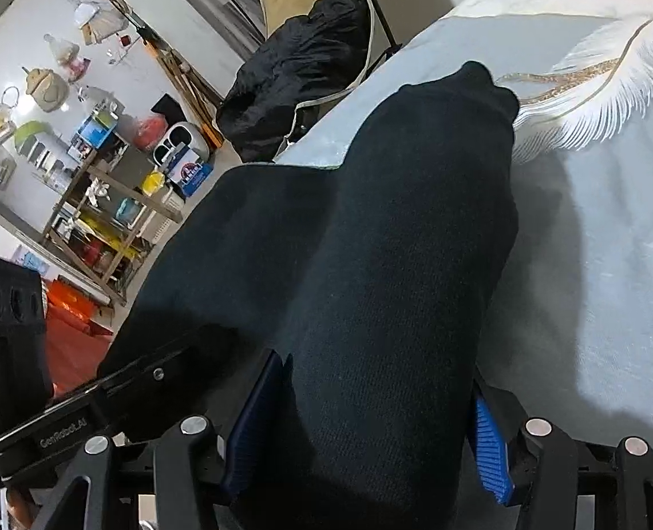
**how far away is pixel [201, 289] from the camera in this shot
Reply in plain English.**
It's about 183 mm away.

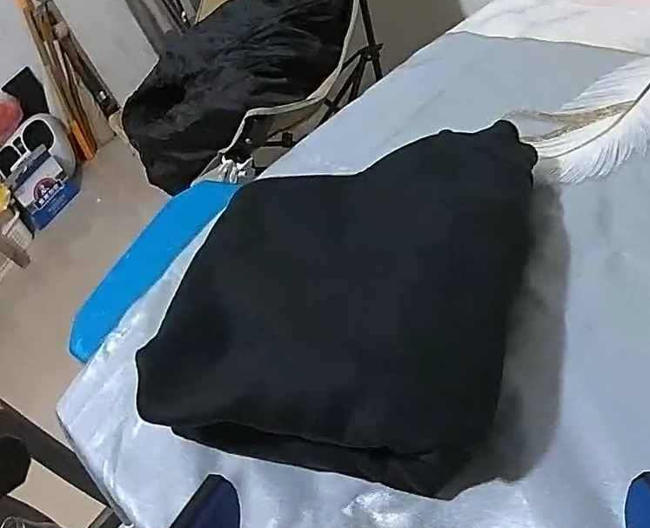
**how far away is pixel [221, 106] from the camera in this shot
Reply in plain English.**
It's about 901 mm away.

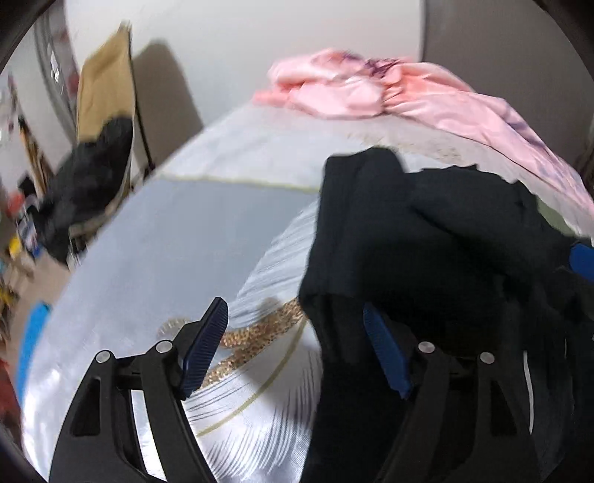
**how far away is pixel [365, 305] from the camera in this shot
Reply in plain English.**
It's about 111 mm away.

